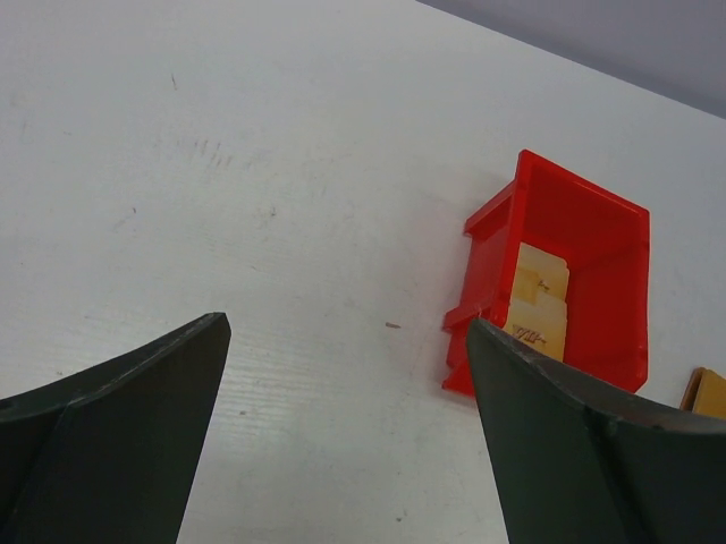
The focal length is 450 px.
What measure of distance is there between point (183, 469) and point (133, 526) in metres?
0.024

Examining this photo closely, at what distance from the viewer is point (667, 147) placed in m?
0.509

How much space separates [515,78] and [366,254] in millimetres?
275

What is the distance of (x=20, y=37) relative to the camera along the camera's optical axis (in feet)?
1.064

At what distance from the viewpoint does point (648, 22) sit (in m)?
0.470

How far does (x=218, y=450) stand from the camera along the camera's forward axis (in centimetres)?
27.7

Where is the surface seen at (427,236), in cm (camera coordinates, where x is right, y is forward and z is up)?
(5.5, 37.3, 3.4)

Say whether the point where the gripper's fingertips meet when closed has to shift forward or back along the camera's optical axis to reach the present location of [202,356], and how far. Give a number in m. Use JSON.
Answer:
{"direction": "back", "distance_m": 0.021}

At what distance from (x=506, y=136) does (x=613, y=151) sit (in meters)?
0.136

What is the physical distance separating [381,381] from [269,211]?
15.2 cm

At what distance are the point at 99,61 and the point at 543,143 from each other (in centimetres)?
40.3

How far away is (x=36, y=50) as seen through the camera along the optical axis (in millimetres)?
325

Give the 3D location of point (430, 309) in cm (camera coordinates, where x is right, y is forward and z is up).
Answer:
(5.5, 35.2, -2.6)

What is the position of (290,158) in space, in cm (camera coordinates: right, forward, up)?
(-5.6, 35.9, 9.6)

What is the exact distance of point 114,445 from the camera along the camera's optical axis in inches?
3.30

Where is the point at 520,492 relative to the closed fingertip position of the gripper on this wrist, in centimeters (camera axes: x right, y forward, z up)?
(4.1, -4.9, -3.2)

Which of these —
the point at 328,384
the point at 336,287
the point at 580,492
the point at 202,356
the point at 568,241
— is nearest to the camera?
the point at 580,492

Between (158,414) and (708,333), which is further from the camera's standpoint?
(708,333)

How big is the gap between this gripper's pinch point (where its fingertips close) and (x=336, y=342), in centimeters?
17.5

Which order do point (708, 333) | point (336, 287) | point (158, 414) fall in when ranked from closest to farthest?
point (158, 414), point (336, 287), point (708, 333)

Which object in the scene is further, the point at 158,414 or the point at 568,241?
the point at 568,241

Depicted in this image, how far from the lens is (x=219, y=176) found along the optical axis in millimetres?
336

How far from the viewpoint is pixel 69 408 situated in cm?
7.3

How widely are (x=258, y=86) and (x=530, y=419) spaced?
35.7 cm

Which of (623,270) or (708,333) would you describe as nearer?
(623,270)

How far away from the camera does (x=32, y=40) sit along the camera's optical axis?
0.326 m

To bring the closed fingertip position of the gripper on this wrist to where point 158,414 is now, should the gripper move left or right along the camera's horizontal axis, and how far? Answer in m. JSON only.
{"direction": "left", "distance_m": 0.042}
